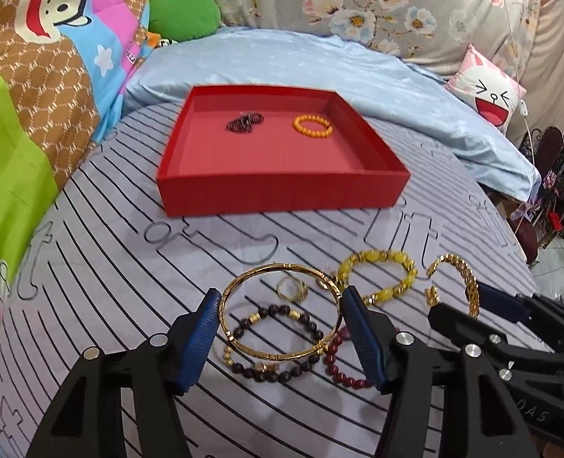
The depth of the light blue blanket at column 320, row 62 is 570mm.
The depth of the red tray at column 280, row 194 is 214mm.
The depth of point column 412, row 399 is 47mm.
The depth of point column 145, row 216 is 211mm.
The depth of point column 209, row 61 is 456mm.
The depth of point column 410, row 131 is 433mm.
Looking through the camera, point column 90, row 320 is about 140mm away.
